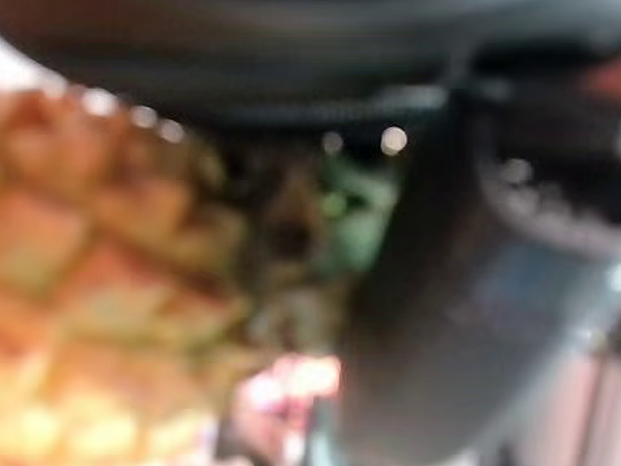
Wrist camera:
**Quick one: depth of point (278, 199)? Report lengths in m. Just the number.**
0.087

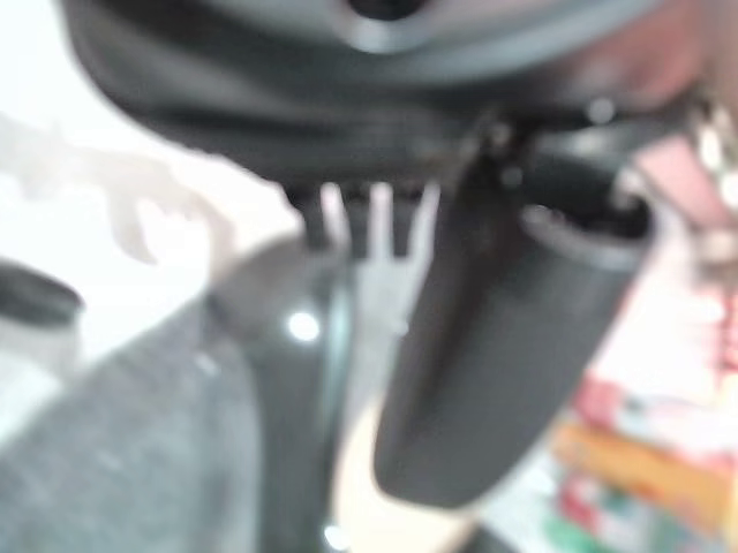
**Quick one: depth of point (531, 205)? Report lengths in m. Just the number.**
0.047

